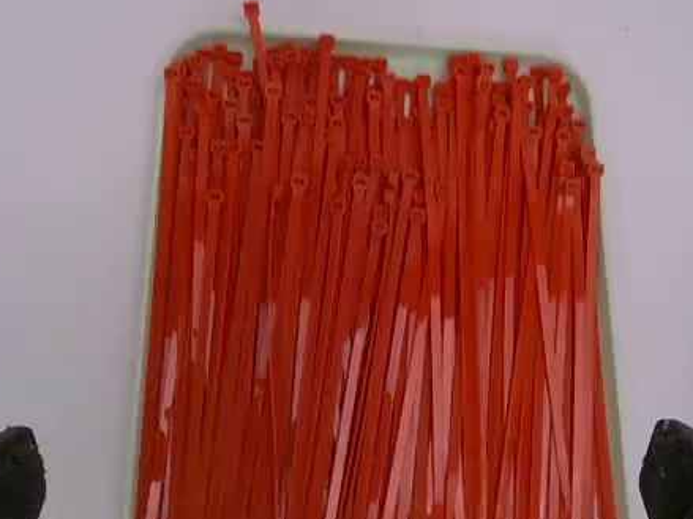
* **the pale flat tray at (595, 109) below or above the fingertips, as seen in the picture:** Above.
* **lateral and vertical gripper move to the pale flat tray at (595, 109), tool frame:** Right by 16.6 cm; down by 3.2 cm.
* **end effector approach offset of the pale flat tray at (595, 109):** 32.7 cm.
